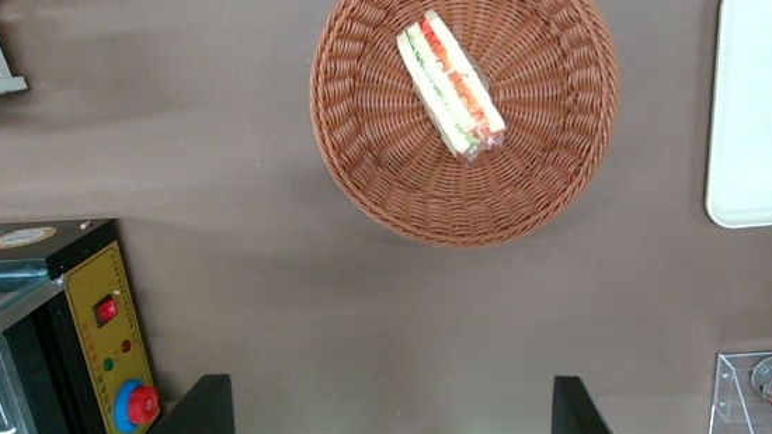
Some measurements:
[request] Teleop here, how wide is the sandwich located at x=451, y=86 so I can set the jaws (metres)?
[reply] 0.053 metres
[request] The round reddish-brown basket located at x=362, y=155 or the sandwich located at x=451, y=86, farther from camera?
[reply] the round reddish-brown basket
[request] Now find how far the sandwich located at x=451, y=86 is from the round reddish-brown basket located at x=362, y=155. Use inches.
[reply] 5.6 inches
